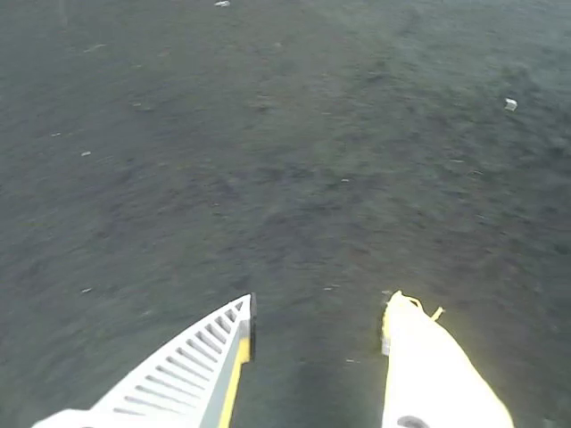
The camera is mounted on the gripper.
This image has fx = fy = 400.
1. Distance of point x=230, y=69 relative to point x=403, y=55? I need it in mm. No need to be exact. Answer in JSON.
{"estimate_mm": 91}
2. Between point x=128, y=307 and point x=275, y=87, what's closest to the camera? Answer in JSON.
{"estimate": "point x=128, y=307"}
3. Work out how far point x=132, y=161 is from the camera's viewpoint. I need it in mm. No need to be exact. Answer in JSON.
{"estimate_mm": 190}
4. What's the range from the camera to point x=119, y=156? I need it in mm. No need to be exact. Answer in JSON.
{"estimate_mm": 191}
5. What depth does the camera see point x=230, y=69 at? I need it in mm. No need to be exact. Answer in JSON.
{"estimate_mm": 212}
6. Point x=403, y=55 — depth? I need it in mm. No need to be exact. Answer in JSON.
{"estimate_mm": 214}
